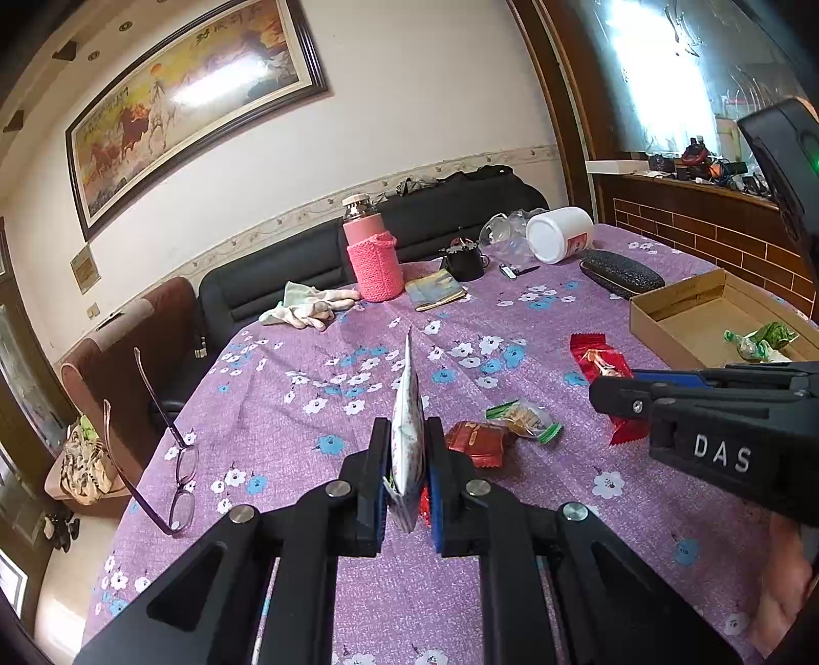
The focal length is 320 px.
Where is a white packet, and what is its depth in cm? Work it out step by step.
Position in the image: (407, 409)
Endpoints: (391, 429), (424, 432)
Apparent size = √((424 − 391)² + (432 − 429)²) = 33 px
True size ≈ 1.0 cm
Depth = focal length × true size / apparent size = 320 × 1.0 / 33 = 9.7 cm
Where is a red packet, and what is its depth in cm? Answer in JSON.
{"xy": [601, 366], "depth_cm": 14.1}
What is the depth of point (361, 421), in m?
0.29
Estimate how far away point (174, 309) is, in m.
1.28
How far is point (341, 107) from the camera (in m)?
1.27
